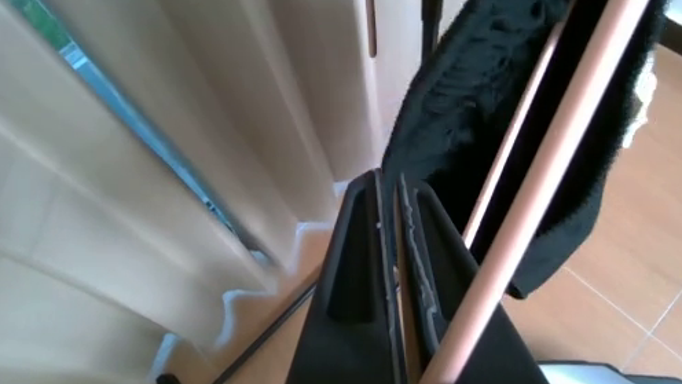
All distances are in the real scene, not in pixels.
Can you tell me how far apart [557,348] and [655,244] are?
400mm

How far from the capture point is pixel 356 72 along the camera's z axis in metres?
0.918

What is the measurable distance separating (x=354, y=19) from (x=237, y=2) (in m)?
0.258

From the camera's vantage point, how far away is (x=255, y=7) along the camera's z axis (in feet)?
2.124

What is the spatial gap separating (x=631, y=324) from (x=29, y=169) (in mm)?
1289

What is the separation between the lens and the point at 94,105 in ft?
1.879

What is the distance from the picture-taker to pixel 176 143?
688 mm

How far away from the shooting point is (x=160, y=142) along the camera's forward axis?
0.669 meters

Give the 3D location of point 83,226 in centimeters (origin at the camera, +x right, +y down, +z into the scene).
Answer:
(-40.3, 5.4, 71.4)

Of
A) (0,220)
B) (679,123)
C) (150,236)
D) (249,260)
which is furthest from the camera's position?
(679,123)

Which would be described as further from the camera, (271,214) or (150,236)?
(271,214)

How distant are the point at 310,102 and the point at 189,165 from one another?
34.7 cm

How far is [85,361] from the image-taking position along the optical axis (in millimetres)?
958

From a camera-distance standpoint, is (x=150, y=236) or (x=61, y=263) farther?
(x=150, y=236)

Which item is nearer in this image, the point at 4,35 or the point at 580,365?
the point at 4,35

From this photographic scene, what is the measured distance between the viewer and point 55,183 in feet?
2.143

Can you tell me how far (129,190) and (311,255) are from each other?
0.638m

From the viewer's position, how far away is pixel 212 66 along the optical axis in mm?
715

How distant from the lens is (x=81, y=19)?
492 mm

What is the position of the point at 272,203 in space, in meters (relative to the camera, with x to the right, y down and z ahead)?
(-0.162, 0.027, 1.086)

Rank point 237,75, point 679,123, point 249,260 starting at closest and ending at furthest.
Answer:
1. point 237,75
2. point 249,260
3. point 679,123

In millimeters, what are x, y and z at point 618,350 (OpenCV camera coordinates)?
(682, 389, 1064)

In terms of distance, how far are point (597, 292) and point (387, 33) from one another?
840 mm
